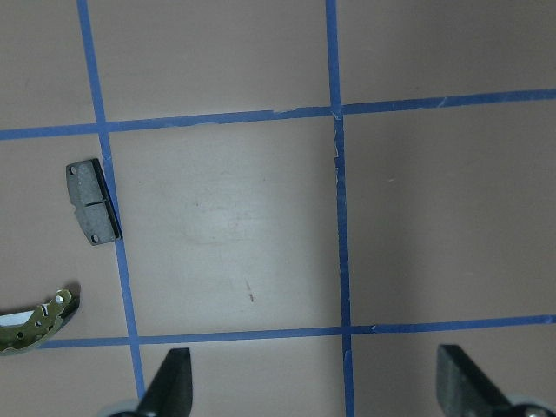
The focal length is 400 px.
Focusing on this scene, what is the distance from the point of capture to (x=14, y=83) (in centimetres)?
40.9

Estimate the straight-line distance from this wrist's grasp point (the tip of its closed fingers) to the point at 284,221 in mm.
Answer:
271

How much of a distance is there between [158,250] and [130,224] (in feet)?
0.13

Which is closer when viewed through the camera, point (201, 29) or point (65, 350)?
point (201, 29)

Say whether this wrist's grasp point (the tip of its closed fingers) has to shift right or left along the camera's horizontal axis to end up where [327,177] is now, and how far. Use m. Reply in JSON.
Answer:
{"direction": "right", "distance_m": 0.037}

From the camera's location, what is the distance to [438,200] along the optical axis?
41.7 cm

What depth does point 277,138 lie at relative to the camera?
41.1cm

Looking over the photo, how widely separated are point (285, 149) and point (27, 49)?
0.910 ft

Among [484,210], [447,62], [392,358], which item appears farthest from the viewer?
[392,358]

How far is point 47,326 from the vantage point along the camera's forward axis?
43.6 cm

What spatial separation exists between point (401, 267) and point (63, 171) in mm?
373

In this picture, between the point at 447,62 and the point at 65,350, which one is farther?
the point at 65,350

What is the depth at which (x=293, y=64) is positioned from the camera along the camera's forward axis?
39.6cm

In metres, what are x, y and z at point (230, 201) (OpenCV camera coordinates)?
(-0.052, -0.009, 0.425)

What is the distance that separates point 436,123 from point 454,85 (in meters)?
0.04

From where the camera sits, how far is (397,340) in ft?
1.48

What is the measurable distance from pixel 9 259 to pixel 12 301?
0.05m

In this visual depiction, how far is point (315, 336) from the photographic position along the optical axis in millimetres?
452

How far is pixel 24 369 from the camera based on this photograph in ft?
1.55

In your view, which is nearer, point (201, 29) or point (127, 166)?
point (201, 29)

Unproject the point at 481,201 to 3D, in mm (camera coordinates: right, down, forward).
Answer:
(208, -8, 416)

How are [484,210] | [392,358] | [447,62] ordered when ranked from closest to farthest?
[447,62], [484,210], [392,358]

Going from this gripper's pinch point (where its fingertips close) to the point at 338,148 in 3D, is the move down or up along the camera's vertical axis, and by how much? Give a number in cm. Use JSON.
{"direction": "up", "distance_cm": 12.0}

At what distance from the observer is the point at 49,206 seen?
433 millimetres

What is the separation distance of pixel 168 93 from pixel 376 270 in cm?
28.4

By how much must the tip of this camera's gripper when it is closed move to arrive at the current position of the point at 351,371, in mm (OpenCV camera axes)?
(69, 126, 299)

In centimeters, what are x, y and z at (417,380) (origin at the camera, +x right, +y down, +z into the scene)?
(15.6, 19.5, 45.9)
